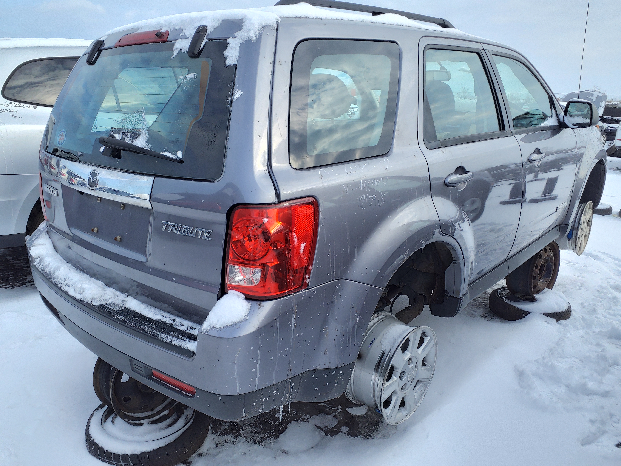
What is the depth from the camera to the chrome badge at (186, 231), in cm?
141.2
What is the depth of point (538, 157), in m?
2.69
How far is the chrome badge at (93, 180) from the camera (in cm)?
170.0
